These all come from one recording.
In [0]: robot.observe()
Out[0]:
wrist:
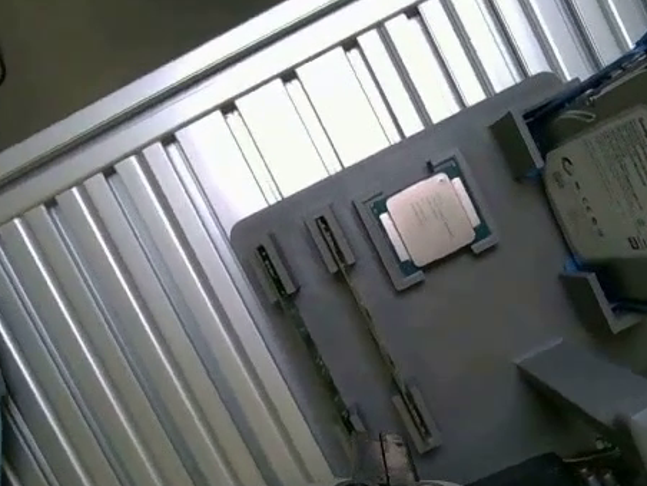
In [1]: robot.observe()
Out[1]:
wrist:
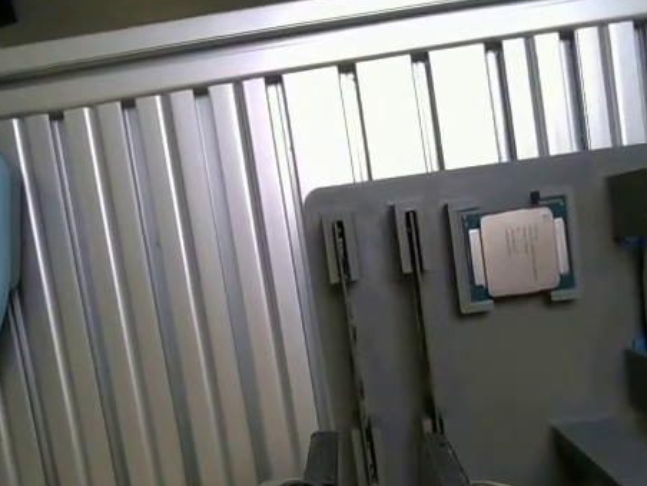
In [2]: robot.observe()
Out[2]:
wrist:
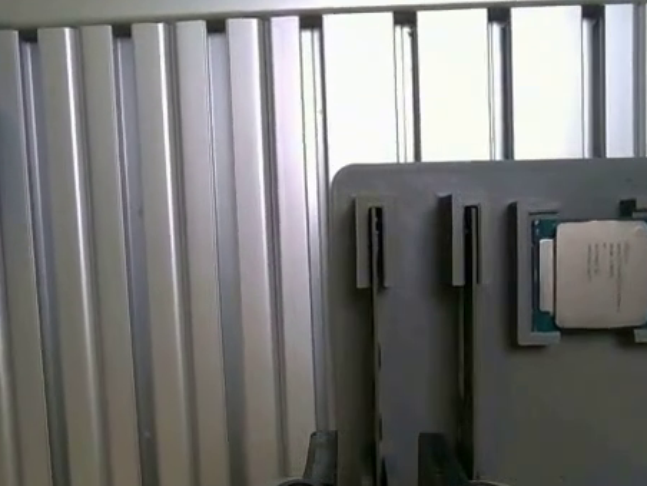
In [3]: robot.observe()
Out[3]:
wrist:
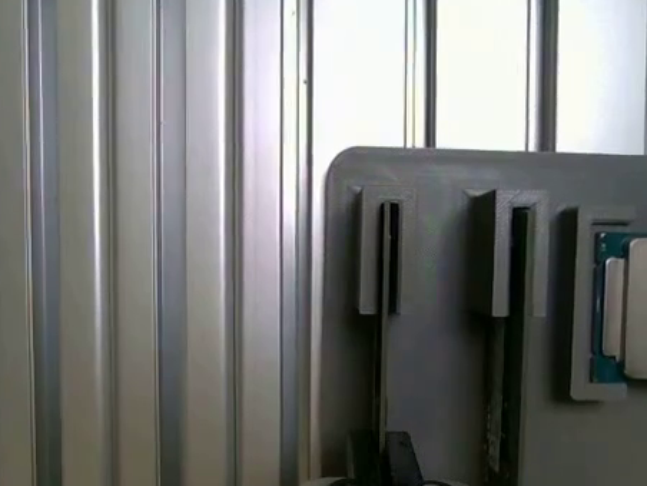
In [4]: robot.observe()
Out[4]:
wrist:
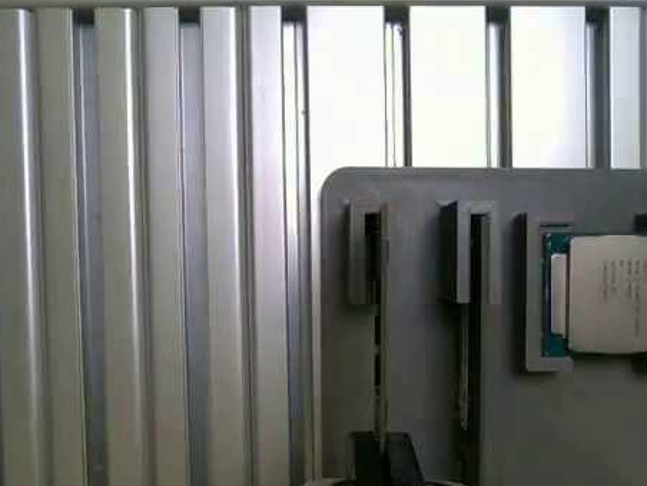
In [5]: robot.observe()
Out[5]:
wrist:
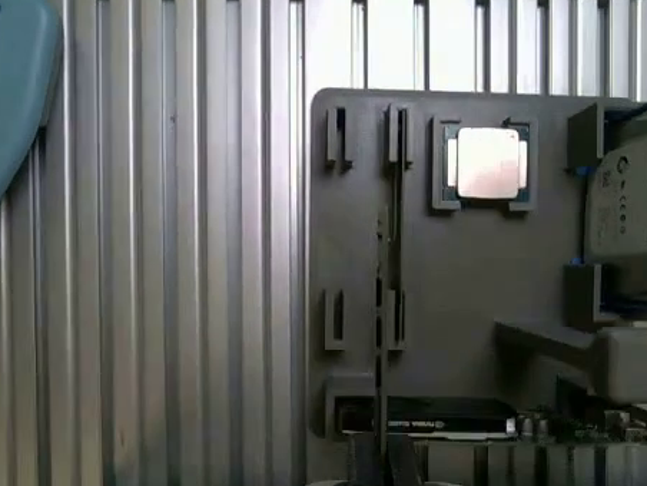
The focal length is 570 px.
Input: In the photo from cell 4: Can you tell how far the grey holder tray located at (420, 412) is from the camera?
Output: 0.206 m
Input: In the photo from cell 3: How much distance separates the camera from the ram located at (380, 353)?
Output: 0.162 m
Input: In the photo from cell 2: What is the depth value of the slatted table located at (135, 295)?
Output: 0.250 m
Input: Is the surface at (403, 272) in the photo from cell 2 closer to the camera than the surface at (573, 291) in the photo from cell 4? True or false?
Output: false
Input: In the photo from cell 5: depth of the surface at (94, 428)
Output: 0.345 m
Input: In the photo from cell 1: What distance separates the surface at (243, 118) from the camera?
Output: 0.317 m
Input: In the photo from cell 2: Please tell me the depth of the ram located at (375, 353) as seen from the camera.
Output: 0.233 m
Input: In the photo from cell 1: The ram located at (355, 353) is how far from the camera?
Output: 0.297 m
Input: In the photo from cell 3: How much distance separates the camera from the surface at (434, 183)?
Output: 0.174 m
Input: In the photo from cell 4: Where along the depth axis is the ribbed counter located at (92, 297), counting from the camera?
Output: 0.220 m
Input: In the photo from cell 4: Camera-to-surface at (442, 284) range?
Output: 0.207 m
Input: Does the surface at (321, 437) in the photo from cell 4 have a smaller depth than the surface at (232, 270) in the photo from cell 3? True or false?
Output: false
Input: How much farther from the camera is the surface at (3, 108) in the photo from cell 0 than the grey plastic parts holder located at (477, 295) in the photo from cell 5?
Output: 0.892 m
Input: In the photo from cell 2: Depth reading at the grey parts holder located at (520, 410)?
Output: 0.233 m
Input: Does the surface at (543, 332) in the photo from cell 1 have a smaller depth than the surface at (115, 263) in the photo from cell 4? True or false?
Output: false
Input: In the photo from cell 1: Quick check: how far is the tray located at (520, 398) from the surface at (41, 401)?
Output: 0.269 m
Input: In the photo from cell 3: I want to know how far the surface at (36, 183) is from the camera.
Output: 0.183 m
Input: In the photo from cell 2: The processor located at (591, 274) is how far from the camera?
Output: 0.219 m
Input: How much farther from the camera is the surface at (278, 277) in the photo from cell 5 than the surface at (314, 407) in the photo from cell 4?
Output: 0.143 m
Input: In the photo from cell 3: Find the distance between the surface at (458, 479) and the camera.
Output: 0.169 m
